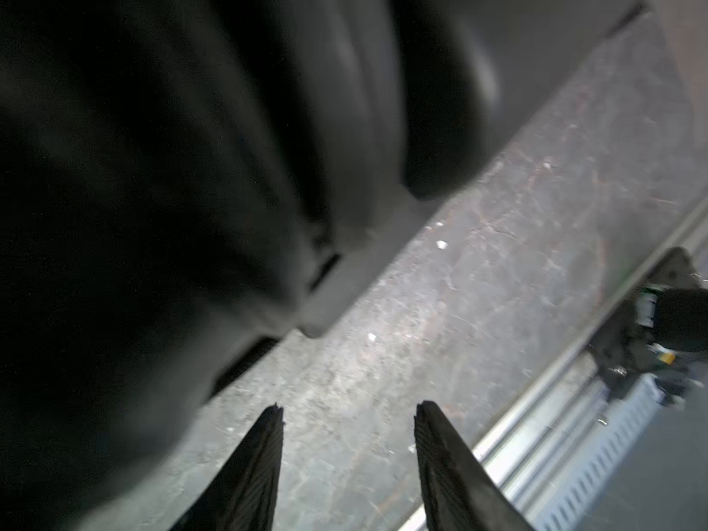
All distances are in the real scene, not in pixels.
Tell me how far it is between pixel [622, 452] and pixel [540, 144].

326 millimeters

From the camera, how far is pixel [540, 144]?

316 millimeters

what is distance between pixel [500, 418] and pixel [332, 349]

176 millimeters

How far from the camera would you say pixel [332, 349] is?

229 millimeters

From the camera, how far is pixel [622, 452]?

334 millimeters

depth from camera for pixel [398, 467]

244 millimeters

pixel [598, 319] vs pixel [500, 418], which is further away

pixel [598, 319]

